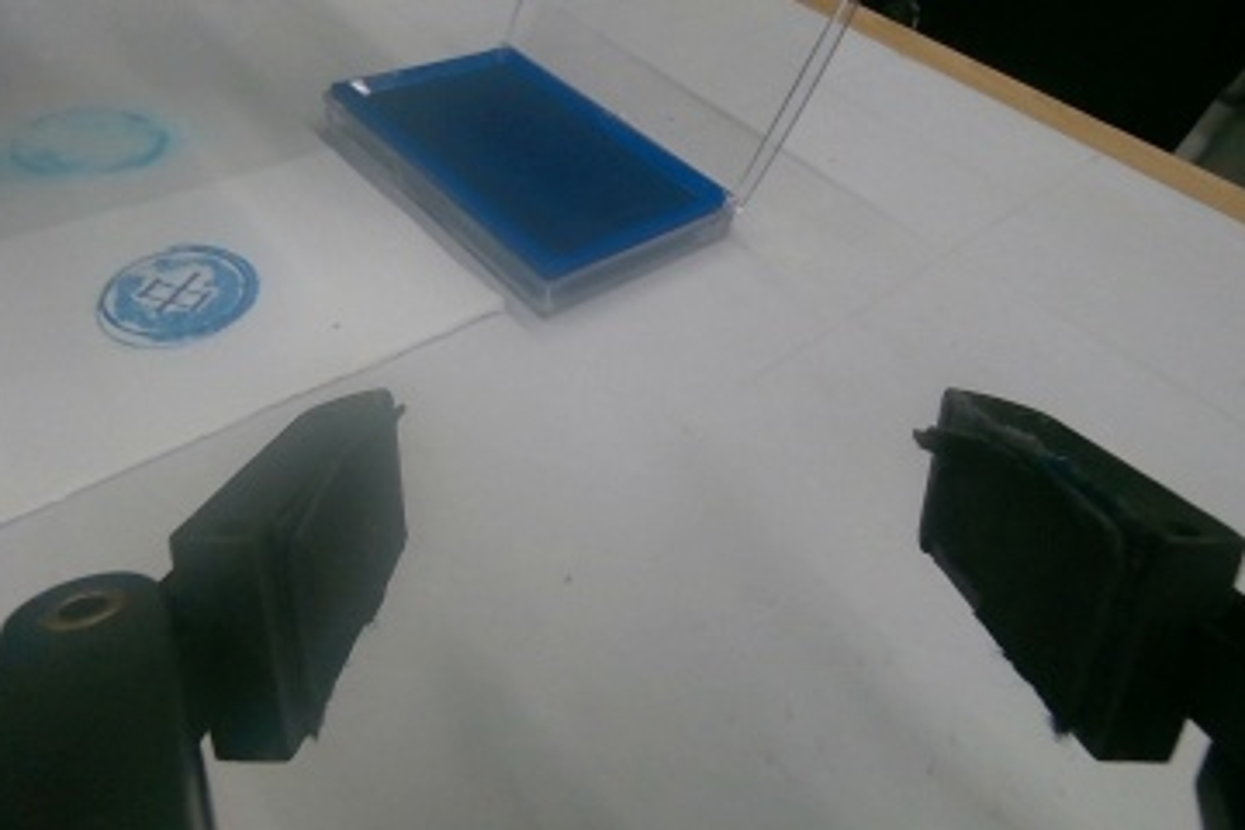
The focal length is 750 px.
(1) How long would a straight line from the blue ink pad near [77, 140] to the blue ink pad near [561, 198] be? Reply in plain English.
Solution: distance from the blue ink pad near [77, 140] to the blue ink pad near [561, 198] is roughly 17 cm
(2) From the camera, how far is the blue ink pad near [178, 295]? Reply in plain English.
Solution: The blue ink pad near [178, 295] appears at a camera distance of 22 cm.
